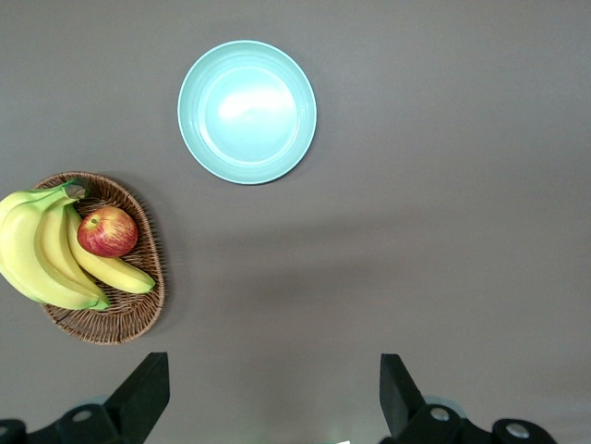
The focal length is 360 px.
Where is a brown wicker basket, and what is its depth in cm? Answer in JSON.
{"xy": [132, 314], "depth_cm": 58.8}
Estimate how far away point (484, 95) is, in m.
0.53
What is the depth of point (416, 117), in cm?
53.5
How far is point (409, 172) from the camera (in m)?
0.55
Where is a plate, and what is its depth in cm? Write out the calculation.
Position in the image: (247, 104)
Opposite edges: (247, 41), (247, 183)
Apparent span = 183 − 41 = 142 px
True span ≈ 19.7 cm
Distance = focal length × true span / apparent span = 360 × 19.7 / 142 = 49.9 cm
